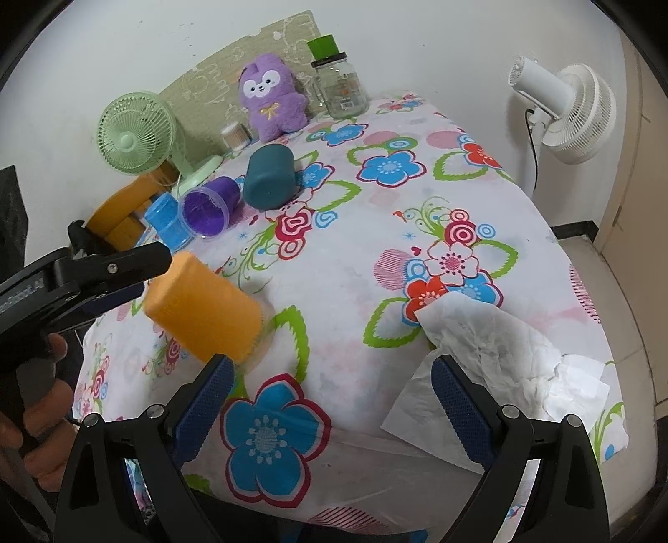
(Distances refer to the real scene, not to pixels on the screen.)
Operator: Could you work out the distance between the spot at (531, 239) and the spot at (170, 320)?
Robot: 267 millimetres
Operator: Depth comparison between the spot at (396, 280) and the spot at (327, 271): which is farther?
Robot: the spot at (327, 271)
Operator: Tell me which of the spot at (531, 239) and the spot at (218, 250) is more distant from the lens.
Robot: the spot at (218, 250)
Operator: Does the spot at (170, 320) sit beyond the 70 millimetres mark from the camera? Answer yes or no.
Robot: yes
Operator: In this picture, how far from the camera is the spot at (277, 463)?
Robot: 132 millimetres
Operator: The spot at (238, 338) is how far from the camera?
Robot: 168 millimetres
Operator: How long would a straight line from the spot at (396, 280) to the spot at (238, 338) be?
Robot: 120 millimetres
